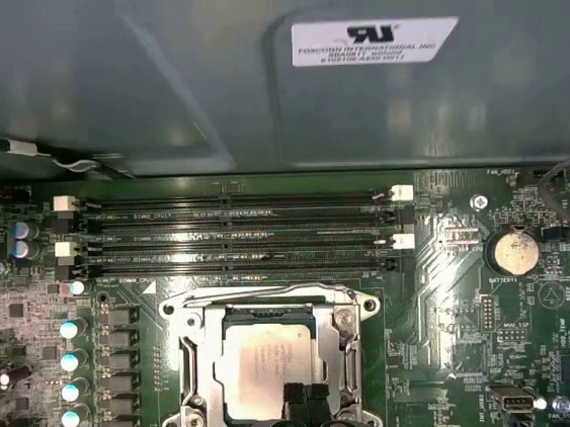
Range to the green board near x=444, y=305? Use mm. Close to 186 mm.
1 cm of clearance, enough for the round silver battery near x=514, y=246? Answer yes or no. No.
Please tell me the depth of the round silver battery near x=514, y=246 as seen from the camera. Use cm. Maybe 18.0 cm.
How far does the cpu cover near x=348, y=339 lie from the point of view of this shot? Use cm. About 18.1 cm.
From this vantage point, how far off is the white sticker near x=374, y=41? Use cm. Approximately 7.9 cm.
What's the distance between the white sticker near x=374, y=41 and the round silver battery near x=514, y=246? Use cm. That's roughly 13.9 cm.
